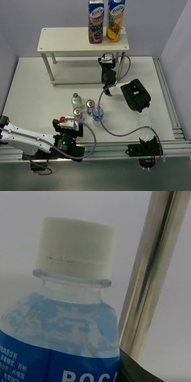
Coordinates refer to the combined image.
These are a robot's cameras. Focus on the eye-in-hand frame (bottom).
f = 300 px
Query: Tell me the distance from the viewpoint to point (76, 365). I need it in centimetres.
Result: roughly 10.5 centimetres
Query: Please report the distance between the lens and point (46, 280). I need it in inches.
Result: roughly 4.9 inches
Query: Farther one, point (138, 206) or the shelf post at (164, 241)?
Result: point (138, 206)
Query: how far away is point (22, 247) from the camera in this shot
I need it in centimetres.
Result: roughly 30.9 centimetres
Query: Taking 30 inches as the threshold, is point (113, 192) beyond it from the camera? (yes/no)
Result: no
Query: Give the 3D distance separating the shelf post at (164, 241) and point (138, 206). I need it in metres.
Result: roughly 0.128 metres
